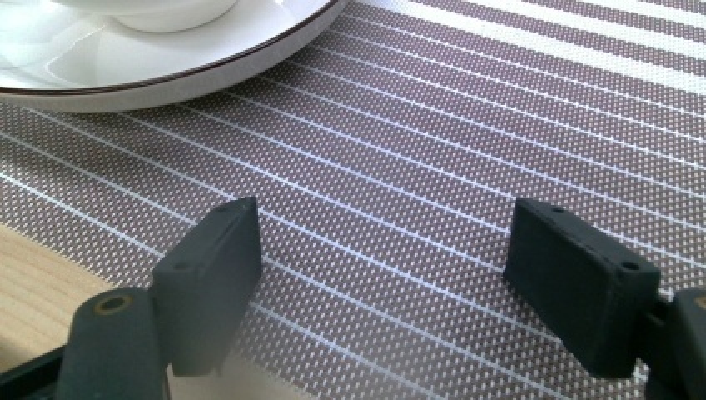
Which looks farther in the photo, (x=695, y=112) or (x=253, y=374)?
(x=695, y=112)

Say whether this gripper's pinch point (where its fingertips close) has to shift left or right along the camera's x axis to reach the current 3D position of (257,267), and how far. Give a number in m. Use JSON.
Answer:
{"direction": "left", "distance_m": 0.036}

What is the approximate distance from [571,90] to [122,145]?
6.70 inches

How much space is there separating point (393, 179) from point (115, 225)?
90 millimetres

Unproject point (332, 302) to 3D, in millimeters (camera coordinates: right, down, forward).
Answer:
(-6, 29, 101)

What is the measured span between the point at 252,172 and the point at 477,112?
85 millimetres

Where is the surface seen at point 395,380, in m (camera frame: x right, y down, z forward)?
(0.011, 0.046, 0.091)

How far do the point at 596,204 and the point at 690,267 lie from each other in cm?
2.9

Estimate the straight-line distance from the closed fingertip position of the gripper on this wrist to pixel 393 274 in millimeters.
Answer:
17

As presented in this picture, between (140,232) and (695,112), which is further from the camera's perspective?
(695,112)

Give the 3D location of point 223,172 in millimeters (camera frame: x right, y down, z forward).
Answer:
(-43, -9, 123)

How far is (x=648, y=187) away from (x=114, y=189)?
0.582ft

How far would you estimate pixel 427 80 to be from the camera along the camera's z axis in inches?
5.66

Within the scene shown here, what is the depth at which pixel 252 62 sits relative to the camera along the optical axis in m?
0.11

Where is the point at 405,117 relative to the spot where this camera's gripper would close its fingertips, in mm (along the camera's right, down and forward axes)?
(11, -37, 22)

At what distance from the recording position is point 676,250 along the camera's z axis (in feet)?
0.35

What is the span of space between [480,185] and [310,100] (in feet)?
0.23

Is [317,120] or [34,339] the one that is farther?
[317,120]

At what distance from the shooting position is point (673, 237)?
110 mm

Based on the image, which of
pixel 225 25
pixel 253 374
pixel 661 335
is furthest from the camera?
pixel 225 25

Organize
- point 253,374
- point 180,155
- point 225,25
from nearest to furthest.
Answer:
point 253,374 → point 180,155 → point 225,25

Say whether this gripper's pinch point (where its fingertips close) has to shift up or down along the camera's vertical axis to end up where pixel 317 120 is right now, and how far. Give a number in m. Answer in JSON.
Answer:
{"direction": "up", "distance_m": 0.035}

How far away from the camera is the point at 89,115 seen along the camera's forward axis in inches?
5.33

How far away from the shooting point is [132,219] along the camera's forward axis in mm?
114

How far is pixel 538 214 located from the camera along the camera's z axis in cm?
8.0

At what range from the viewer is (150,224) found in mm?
113

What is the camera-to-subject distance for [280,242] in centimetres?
11.0
